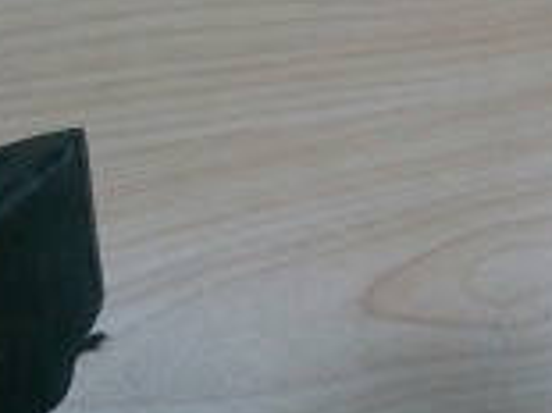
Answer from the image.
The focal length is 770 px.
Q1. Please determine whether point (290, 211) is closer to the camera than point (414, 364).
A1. no

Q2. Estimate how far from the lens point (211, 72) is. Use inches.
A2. 7.0 inches

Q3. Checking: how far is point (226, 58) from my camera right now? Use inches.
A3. 7.1 inches

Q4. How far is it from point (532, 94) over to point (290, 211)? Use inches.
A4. 2.6 inches

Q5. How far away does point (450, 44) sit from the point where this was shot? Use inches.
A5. 7.2 inches

